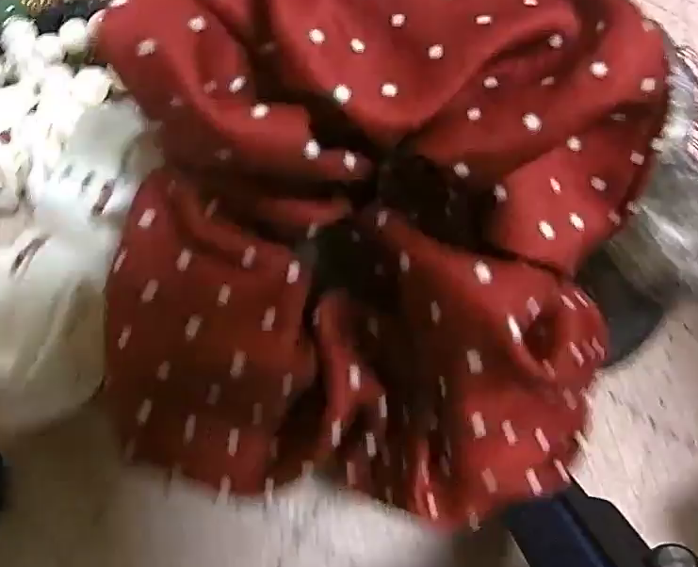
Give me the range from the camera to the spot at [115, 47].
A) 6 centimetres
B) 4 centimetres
A

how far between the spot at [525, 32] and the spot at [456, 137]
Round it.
2 centimetres.

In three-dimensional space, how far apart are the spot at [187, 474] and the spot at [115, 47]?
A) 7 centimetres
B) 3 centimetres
A

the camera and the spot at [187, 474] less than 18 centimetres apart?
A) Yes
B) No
A

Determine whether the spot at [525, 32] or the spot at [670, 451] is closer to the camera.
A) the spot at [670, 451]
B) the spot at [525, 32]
B

